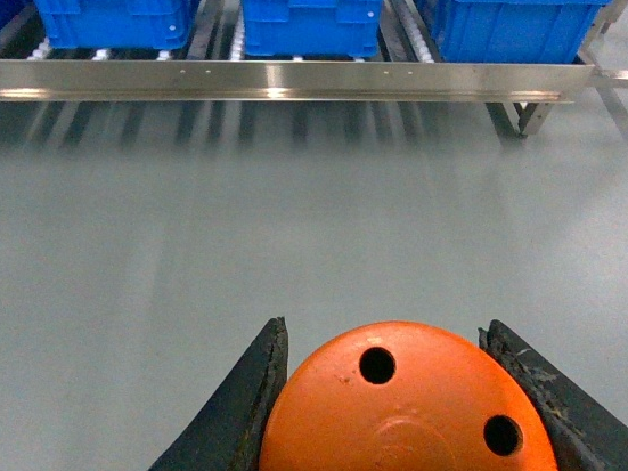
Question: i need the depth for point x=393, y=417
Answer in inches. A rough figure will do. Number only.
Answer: 3

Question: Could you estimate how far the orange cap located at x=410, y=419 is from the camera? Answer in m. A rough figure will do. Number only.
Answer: 0.07

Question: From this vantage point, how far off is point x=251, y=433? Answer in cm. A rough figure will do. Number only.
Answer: 7

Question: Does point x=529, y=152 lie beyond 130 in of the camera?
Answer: No

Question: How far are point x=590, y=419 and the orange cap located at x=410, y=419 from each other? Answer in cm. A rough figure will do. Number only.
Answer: 3

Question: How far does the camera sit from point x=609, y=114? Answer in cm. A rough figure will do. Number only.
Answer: 153

